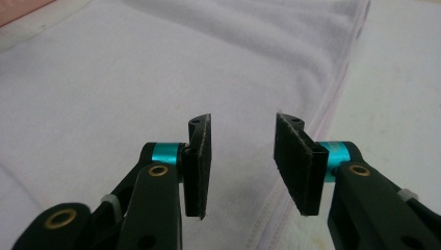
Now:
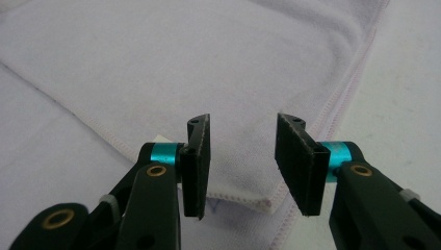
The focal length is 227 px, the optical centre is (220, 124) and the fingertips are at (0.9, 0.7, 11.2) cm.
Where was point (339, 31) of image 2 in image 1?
[308, 69]
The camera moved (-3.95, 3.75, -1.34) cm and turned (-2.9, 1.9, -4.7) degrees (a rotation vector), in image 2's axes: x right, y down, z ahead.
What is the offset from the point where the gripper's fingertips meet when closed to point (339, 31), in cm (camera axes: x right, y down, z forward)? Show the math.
In image 1: (308, 69)
Lens distortion: small
Without the rotation = (308, 69) rotated by (2.9, -1.9, 4.7) degrees = (305, 65)
Parallax in x = 305 - 339 = -34 px
Pixels from centre = 305 - 220 = 85 px
Depth = (focal length * move right - pixels from centre * move ahead) / parallax = (227 * (-3.95) - 85 * (-1.34)) / (-34) = (-896.65 - (-113.9)) / (-34) = -782.75 / (-34) = 23.0 cm
Right of the camera ~ 12.2 cm
Down from the camera ~ -9.5 cm
Offset = (right, down, depth) - fingertips = (12.2, -9.5, 23.0) - (0.9, 0.7, 11.2) = (11.3, -10.2, 11.8) cm
If I closed now, would that point be between the fingertips? no
